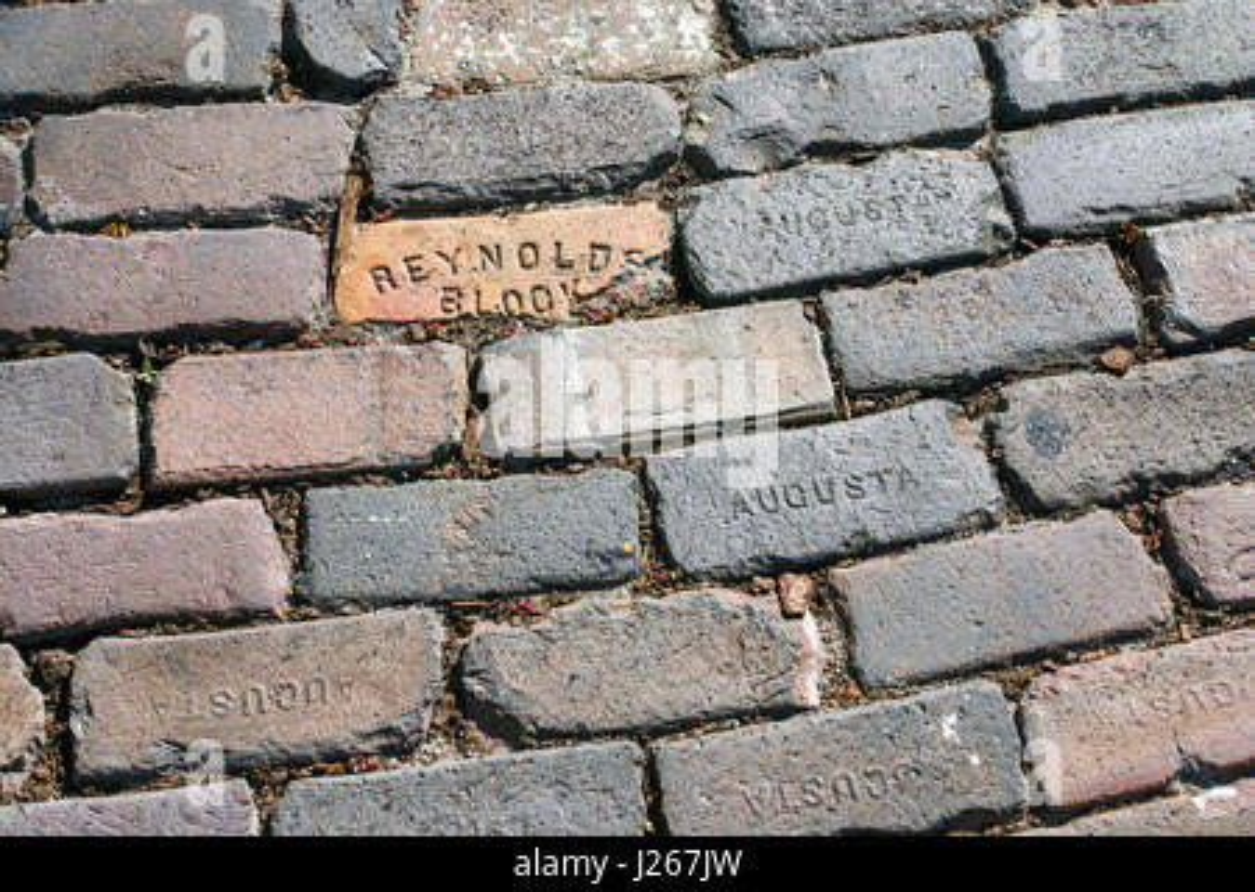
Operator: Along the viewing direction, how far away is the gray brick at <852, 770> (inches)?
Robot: About 42.7 in.
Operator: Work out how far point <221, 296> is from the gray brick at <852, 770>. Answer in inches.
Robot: They're about 18.7 in apart.
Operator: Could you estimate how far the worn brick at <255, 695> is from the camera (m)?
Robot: Roughly 1.084 m from the viewpoint.
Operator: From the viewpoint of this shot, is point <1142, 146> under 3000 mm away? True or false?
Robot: True
